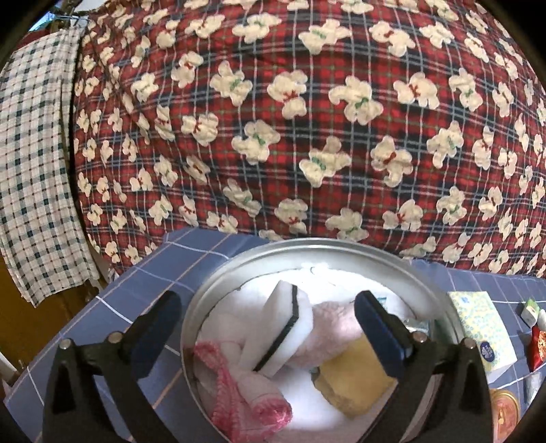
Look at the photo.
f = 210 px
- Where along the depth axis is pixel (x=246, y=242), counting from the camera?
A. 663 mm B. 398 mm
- B
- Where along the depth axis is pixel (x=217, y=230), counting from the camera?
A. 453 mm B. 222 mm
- A
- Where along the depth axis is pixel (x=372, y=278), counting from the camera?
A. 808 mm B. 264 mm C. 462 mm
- B
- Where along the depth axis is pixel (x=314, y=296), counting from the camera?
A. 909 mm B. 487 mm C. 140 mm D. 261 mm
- D
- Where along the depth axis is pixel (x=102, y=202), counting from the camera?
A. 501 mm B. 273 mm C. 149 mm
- A
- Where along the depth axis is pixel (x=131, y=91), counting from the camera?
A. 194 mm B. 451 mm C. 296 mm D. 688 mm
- C
